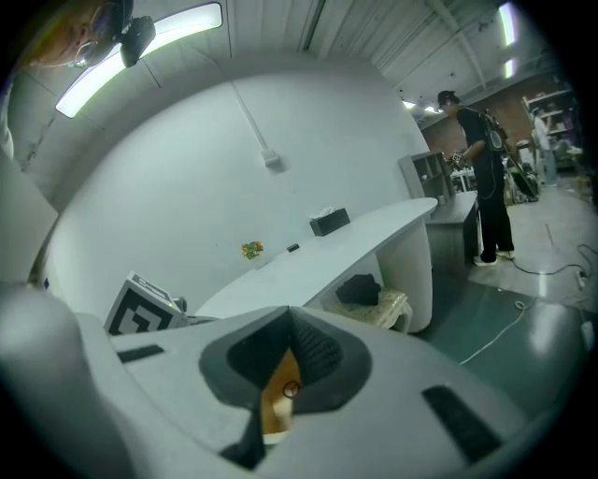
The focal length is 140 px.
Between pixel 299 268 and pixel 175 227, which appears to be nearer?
pixel 299 268

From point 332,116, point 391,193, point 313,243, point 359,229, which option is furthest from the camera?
point 391,193

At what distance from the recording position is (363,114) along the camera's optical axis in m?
0.938

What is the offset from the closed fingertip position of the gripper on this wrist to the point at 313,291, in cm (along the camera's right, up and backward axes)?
(5.4, -6.8, -20.6)

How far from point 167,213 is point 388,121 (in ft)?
6.677

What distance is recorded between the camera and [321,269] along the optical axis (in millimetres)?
401

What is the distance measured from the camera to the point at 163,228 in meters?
0.697

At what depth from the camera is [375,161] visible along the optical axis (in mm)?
970

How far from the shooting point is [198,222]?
74.5 centimetres

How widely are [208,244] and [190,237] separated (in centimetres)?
13.0

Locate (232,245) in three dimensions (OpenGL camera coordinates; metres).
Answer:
(-0.360, -0.037, -0.793)

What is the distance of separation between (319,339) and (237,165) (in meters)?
0.937

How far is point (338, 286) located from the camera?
68.6 centimetres

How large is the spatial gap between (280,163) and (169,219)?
78.3cm

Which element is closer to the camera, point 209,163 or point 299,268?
point 299,268

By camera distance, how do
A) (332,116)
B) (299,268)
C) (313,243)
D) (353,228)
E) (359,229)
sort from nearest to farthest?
1. (299,268)
2. (359,229)
3. (353,228)
4. (313,243)
5. (332,116)

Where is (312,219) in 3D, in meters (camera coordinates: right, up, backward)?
(0.120, 0.124, -0.867)

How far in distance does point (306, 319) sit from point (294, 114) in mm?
1203

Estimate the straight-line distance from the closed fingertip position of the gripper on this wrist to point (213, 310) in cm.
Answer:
47.6

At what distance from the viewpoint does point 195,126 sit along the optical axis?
689 millimetres

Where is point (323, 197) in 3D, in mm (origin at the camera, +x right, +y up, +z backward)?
(200, 272, -892)

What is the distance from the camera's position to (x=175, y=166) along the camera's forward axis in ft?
2.250

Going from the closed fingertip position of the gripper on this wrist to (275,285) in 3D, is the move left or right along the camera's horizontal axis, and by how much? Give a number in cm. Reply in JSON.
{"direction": "left", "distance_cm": 5.1}

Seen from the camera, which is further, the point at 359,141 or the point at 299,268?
the point at 359,141

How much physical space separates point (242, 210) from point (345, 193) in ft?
2.266

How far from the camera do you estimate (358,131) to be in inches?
36.59

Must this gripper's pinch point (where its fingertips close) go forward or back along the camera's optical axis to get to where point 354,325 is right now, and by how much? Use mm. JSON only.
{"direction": "back", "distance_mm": 34}
